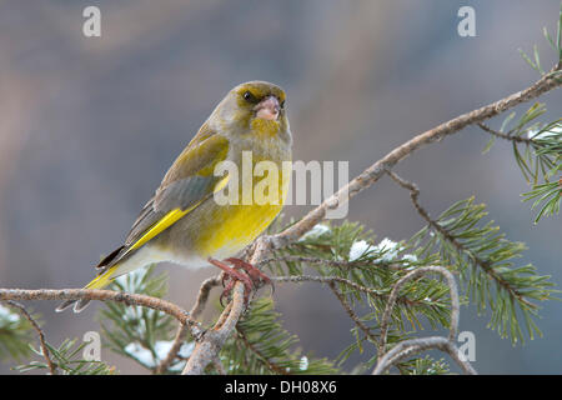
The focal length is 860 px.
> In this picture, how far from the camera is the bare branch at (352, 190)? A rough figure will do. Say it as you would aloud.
Forty-one centimetres.
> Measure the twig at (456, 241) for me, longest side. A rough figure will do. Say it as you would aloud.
Ten centimetres.
